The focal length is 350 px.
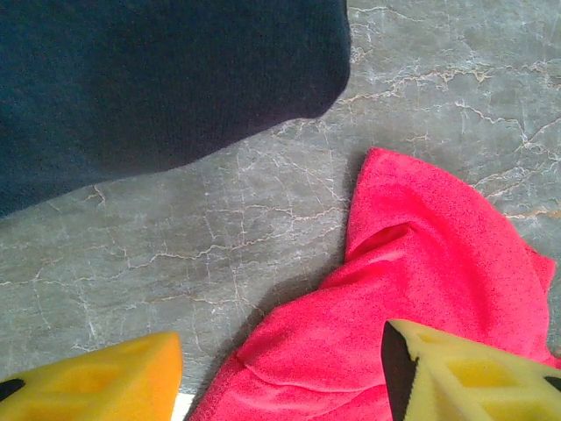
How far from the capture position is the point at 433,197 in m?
0.19

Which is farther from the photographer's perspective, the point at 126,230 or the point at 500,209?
the point at 500,209

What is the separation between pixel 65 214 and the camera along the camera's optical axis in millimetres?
164

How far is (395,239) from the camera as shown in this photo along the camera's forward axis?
0.611 feet

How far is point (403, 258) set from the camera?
0.19 meters

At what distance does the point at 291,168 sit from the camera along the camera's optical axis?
186 millimetres

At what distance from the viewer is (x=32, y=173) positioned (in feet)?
0.50

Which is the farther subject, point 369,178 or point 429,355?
point 369,178

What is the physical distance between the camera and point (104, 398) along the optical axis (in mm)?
60

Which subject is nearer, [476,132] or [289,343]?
[289,343]

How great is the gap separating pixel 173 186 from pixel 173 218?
16 mm

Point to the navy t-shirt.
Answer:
(159, 79)

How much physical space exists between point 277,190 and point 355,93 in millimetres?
69

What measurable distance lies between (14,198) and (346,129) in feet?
0.55

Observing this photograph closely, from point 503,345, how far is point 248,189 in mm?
169

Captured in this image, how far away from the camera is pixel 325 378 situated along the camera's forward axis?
0.583 ft

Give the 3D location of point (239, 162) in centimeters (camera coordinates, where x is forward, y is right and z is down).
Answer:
(18.0, -1.9, -2.5)

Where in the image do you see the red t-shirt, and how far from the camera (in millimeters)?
[421, 290], 191 millimeters

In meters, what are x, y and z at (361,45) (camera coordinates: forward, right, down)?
(0.188, 0.047, -0.091)
